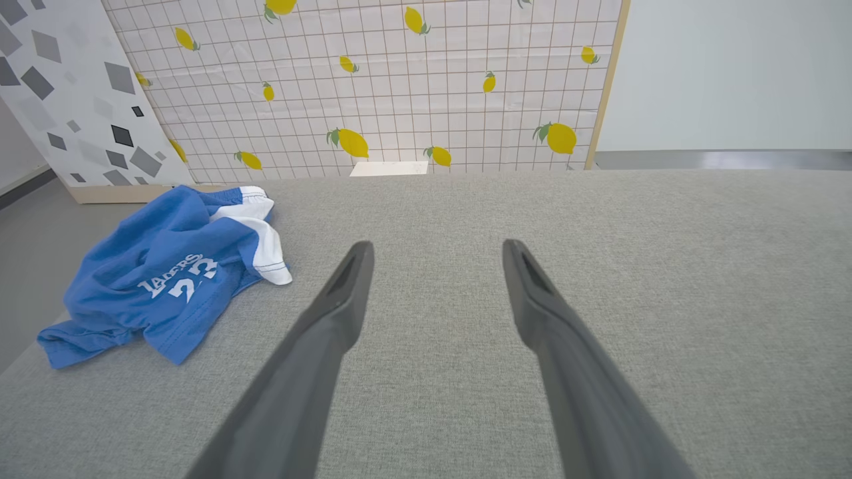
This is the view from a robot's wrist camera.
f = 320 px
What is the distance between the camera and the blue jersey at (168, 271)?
24.7 cm.
